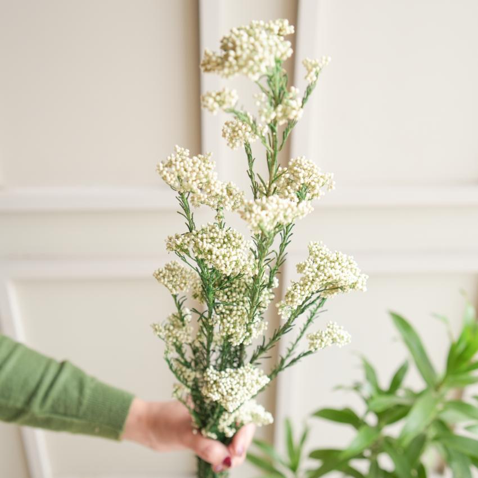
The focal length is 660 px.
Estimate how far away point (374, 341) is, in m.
1.353
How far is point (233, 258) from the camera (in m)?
0.723
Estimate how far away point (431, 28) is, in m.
1.083
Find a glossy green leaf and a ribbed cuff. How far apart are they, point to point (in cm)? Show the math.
Glossy green leaf: at (415, 348), depth ≈ 117.4 cm
Ribbed cuff: at (104, 411), depth ≈ 102.6 cm
Difference across the image ≈ 52.7 cm
Depth difference = 117.4 − 102.6 = 14.8 cm
Total distance = √(difference across the image² + depth difference²) = √(52.7² + 14.8²) = 54.7 cm
